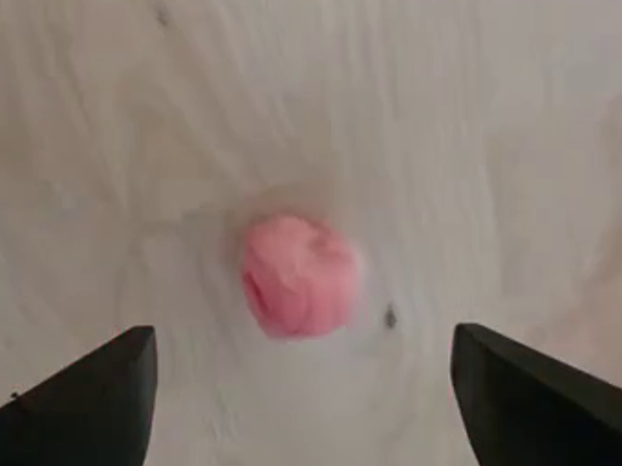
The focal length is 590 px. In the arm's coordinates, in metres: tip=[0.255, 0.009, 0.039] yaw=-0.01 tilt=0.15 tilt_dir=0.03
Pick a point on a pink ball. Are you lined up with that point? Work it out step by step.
Pink ball: at (302, 262)
Spot straight below the gripper: (272, 285)
Gap right in the image ≈ 0.008 m
Gap up in the image ≈ 0.005 m
Image right, in the arm's axes = (cos(yaw), sin(yaw)) = (cos(-0.01), sin(-0.01)) = (1.000, -0.010)
Image up, in the arm's axes = (-sin(yaw), cos(yaw)) = (0.010, 1.000)
Move = gap right × image right + gap up × image up = 0.008 × (1.000, -0.010) + 0.005 × (0.010, 1.000) = (0.008, 0.005) m
Goal = tip + move = (0.255, 0.009) + (0.008, 0.005) = (0.263, 0.014) m
Distance to move = √(0.008² + 0.005²) = 0.009 m
Lined up (within 0.02 m)? 0.009 < 0.02, so yes
